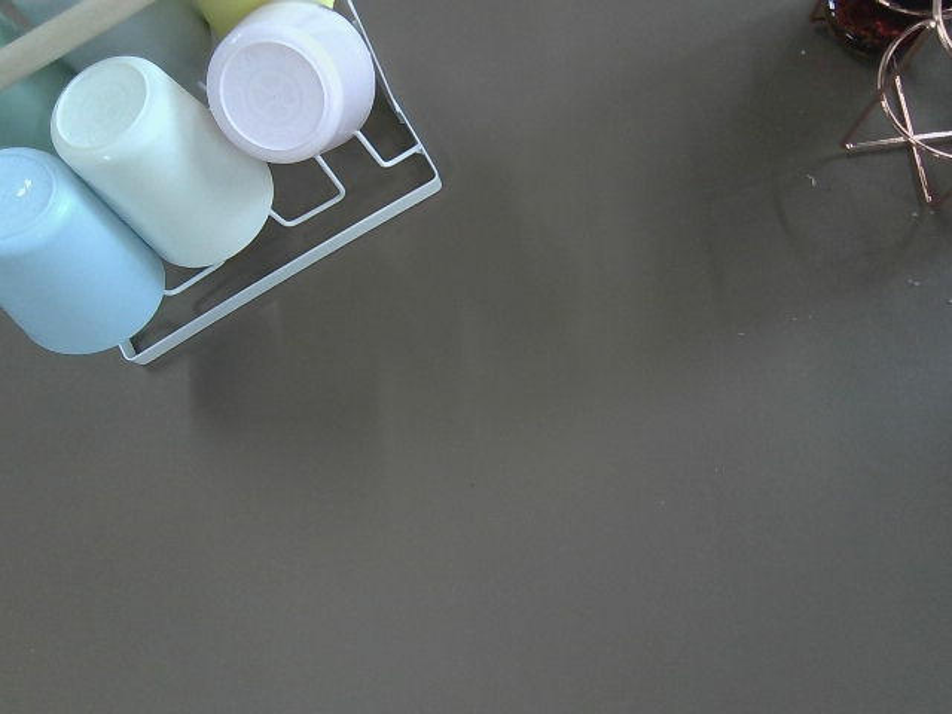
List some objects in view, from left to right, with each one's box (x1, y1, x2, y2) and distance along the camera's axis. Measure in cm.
- light blue cup: [0, 147, 165, 354]; 31.1 cm
- white wire cup rack: [119, 0, 442, 364]; 44.5 cm
- copper wire holder: [840, 0, 952, 208]; 42.0 cm
- white wire cup rack: [840, 0, 952, 210]; 42.0 cm

